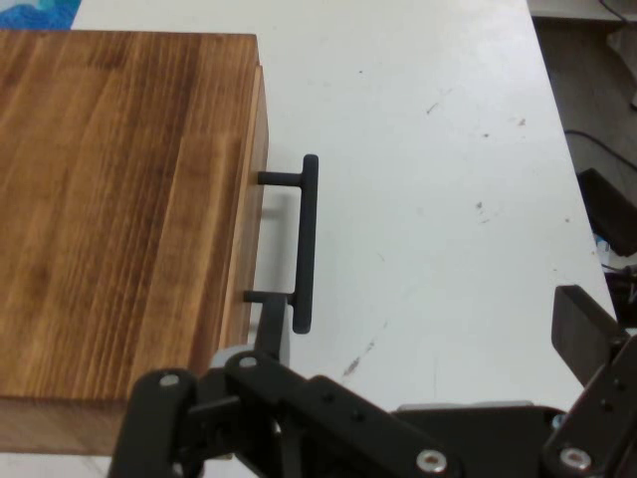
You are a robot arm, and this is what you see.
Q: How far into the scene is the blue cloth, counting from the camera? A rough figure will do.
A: 761mm.
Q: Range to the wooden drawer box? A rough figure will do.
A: 447mm.
